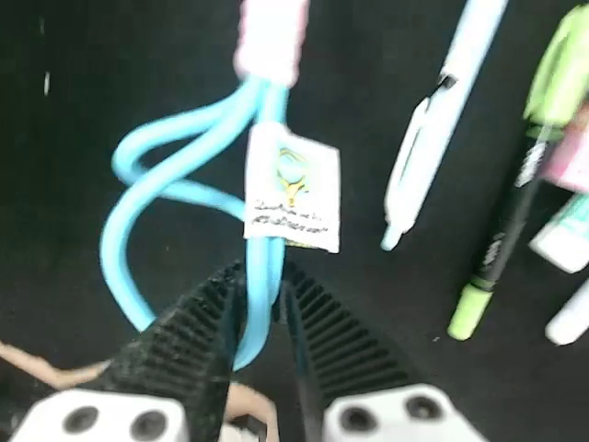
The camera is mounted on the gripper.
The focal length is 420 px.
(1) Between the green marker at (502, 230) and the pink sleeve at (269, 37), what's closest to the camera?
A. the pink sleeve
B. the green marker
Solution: A. the pink sleeve
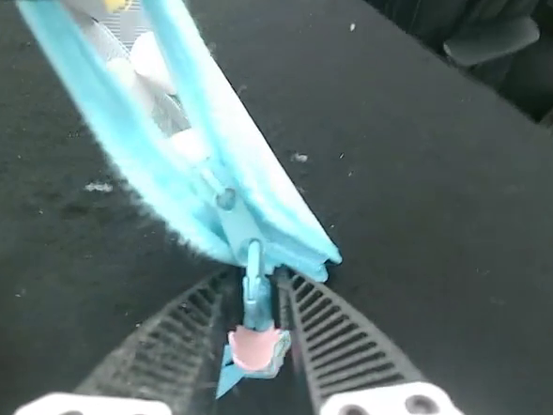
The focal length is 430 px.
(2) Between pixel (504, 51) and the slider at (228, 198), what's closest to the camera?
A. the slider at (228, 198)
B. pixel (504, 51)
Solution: A. the slider at (228, 198)
